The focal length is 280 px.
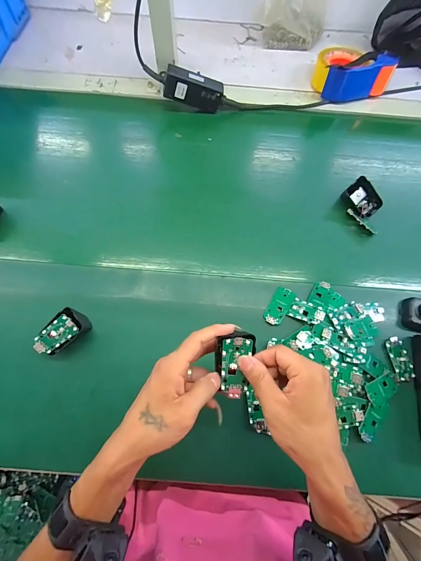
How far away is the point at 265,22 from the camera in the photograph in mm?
720

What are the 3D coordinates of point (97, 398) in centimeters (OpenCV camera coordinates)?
(-18.5, 19.3, 45.2)

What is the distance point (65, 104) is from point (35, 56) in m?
0.171

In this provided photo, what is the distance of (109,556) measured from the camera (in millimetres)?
232

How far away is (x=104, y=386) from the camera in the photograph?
0.462 meters

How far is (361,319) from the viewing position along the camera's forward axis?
0.436 m

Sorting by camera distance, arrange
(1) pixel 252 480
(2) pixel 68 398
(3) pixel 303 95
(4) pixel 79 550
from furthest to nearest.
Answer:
1. (3) pixel 303 95
2. (2) pixel 68 398
3. (1) pixel 252 480
4. (4) pixel 79 550

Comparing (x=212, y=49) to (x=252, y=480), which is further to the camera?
(x=212, y=49)

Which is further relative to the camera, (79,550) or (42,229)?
(42,229)

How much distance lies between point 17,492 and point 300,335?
29.24 inches

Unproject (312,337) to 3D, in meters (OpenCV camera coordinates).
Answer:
(0.155, 0.087, 0.418)

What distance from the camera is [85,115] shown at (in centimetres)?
60.7

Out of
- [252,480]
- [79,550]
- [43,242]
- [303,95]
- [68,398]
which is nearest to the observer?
[79,550]

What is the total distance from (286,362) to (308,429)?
60 mm

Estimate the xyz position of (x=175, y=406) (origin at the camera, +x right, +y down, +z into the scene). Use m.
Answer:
(-0.033, 0.118, 0.257)

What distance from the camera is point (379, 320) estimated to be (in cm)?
44.4

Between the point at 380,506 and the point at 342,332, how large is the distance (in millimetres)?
658

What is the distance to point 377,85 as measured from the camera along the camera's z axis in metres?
0.592

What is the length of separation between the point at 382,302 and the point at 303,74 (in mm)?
556

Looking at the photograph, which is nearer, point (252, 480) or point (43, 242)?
point (252, 480)

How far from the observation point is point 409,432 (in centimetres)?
40.2

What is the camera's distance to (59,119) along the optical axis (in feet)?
1.950

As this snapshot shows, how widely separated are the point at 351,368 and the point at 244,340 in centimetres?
20.7
